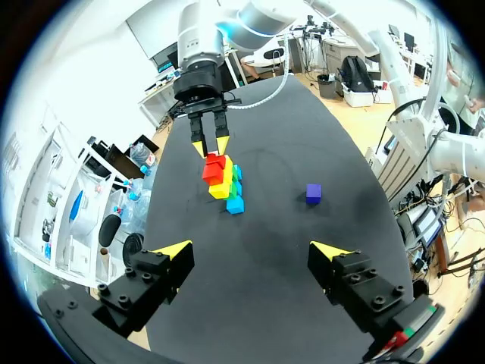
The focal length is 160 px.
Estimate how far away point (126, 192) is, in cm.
131.7
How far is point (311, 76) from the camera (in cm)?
206.6
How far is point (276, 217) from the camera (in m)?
0.335
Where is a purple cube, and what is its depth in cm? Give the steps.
Position in the image: (314, 192)
Endpoints: (313, 183), (313, 205)
Apparent size = 205 - 183 = 22 px
True size: about 4.5 cm
Depth = focal length * true size / apparent size = 160 * 4.5 / 22 = 32.7 cm
